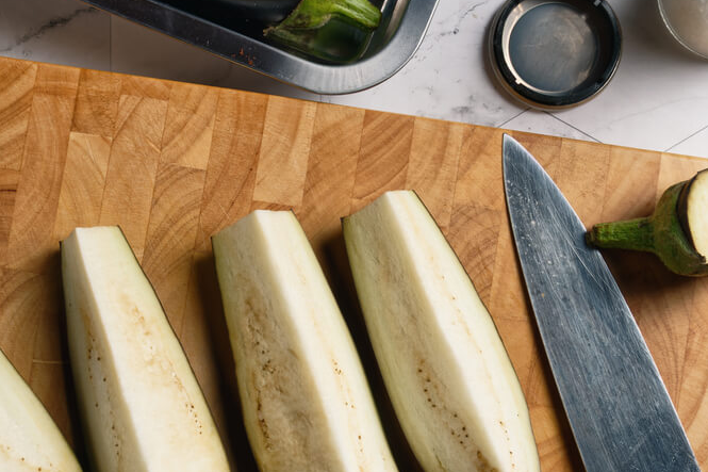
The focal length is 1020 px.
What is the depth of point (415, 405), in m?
0.434
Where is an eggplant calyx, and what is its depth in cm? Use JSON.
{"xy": [691, 227], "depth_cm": 41.7}
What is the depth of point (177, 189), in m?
0.457
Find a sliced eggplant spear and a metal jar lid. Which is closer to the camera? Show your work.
Sliced eggplant spear: at (144, 419), depth ≈ 41.4 cm
Metal jar lid: at (555, 43), depth ≈ 49.0 cm
Compare the depths: 41.4 < 49.0
Answer: sliced eggplant spear
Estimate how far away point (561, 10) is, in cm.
49.1
